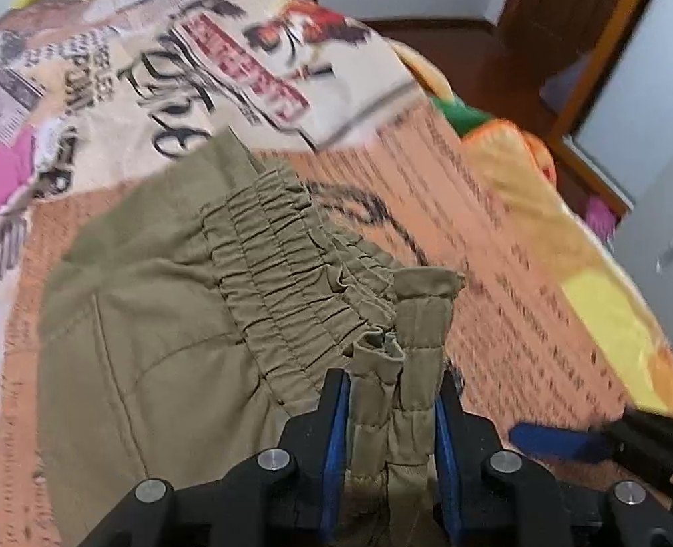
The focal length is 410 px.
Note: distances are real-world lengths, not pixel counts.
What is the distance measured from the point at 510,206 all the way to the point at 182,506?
355 mm

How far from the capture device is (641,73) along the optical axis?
0.86 metres

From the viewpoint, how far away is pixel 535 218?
0.35 metres

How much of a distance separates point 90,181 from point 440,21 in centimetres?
211.0

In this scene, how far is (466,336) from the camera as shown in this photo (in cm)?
25.0

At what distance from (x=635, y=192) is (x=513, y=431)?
4.204 ft

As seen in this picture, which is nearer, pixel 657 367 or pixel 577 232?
pixel 657 367

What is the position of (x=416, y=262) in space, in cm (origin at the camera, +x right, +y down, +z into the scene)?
(5.7, -0.8, 29.2)

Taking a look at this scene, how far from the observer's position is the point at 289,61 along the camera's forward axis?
0.44m

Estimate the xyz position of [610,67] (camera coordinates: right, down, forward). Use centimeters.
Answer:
(82.7, -65.8, 94.8)

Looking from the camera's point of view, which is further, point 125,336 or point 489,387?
point 489,387

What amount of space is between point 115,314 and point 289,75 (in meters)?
0.34

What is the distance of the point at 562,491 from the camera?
6.0cm

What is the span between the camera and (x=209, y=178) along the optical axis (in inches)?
11.70

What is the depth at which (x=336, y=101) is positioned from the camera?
40.5 centimetres

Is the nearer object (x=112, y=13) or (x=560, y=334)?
(x=560, y=334)

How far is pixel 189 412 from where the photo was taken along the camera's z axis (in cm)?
16.5

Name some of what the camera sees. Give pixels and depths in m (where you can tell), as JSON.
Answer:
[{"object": "gathered elastic waistband", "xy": [282, 264]}, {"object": "newspaper-print bedspread", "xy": [522, 264], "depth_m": 0.316}]
